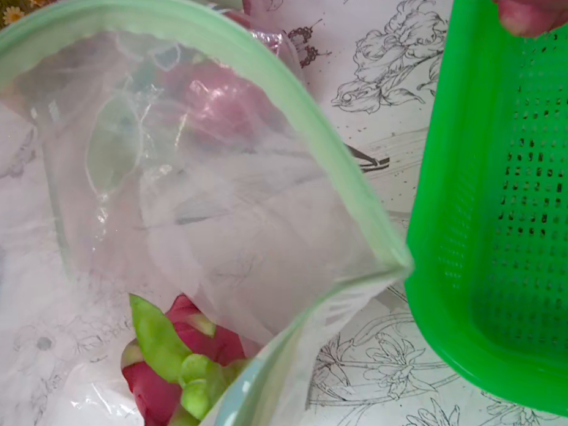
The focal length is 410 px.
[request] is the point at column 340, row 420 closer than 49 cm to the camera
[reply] yes
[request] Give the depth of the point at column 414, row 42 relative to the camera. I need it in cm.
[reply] 44.1 cm
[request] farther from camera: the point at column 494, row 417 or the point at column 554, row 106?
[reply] the point at column 554, row 106
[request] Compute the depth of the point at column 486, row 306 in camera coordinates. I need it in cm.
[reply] 32.1 cm
